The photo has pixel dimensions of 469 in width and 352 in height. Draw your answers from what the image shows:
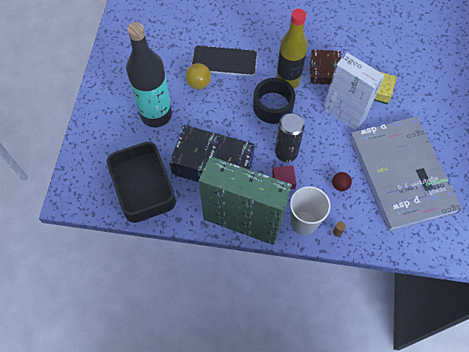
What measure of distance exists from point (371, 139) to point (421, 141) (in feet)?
0.37

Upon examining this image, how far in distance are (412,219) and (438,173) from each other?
0.13 m

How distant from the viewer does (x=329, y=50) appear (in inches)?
51.96

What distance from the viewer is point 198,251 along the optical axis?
6.934ft

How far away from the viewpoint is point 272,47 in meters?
1.36

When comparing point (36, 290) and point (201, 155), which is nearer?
point (201, 155)

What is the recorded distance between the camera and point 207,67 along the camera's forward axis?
1323mm

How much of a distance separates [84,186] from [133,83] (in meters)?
0.26

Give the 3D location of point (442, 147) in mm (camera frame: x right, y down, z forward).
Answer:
(479, -65, 1241)

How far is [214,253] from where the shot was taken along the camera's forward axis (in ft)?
6.93

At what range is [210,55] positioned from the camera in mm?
1337

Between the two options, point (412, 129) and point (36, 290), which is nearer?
point (412, 129)

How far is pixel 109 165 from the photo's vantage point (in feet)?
3.83

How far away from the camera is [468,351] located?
1.96 meters

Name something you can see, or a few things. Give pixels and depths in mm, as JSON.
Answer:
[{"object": "book", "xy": [404, 174], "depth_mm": 1183}]

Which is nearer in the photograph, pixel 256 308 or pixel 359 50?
pixel 359 50

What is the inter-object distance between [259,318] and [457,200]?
1048 mm

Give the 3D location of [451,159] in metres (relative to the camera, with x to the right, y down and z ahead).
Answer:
(0.494, -0.038, 1.229)
